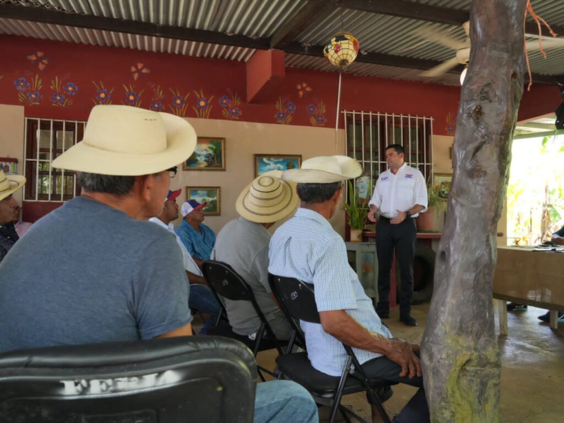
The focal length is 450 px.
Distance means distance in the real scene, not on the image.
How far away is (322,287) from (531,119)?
23.3ft

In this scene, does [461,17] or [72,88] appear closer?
[461,17]

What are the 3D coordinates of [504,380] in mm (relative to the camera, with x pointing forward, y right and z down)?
(3000, 1500, 1140)

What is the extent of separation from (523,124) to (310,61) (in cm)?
453

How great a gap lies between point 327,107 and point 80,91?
10.6 ft

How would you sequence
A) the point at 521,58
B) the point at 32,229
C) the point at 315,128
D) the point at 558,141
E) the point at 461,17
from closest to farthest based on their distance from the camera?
1. the point at 32,229
2. the point at 521,58
3. the point at 461,17
4. the point at 315,128
5. the point at 558,141

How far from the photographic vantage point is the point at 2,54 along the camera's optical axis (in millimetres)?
5020

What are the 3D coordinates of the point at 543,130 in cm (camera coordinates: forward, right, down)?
(857, 504, -156)

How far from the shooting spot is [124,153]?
1.15 meters

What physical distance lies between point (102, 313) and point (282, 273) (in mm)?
1010

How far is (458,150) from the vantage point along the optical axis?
1611 millimetres

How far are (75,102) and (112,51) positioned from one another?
772 mm

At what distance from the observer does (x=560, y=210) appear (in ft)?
38.0

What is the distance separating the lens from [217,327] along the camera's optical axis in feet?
8.63

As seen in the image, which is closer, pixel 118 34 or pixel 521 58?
pixel 521 58

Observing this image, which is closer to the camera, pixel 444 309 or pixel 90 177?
pixel 90 177

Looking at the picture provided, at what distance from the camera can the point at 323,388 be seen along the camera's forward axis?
1.72 meters

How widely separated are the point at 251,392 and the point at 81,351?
0.28 metres

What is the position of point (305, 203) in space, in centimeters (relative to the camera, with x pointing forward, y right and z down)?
(200, 11, -4)

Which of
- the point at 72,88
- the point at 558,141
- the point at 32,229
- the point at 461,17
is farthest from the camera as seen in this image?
the point at 558,141

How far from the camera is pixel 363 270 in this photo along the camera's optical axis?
5328 mm

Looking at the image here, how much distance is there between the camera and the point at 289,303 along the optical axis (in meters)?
1.79

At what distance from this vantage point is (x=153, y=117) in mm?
1242
